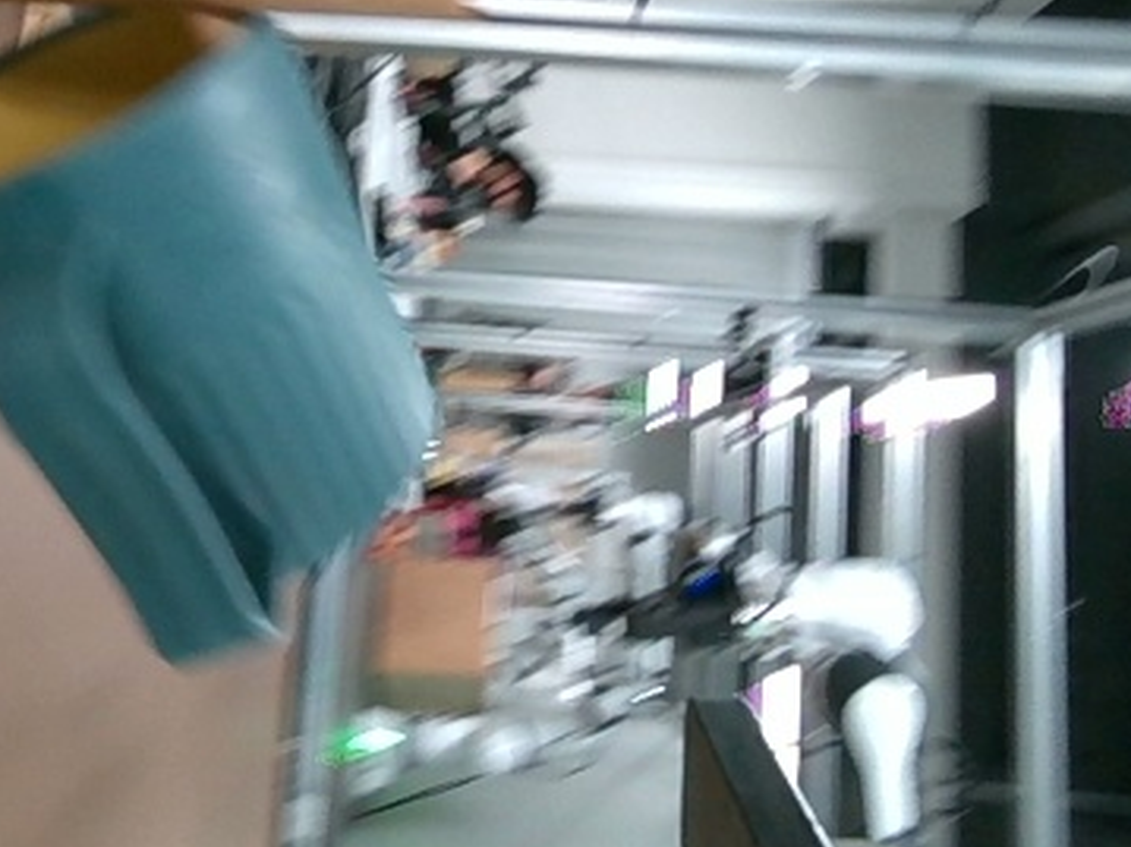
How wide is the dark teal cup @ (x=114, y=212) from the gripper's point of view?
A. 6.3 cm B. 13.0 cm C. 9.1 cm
A. 6.3 cm
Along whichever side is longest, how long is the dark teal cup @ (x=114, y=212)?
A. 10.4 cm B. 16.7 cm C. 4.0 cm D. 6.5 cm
A. 10.4 cm
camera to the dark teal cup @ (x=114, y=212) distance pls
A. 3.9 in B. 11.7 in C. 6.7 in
C. 6.7 in
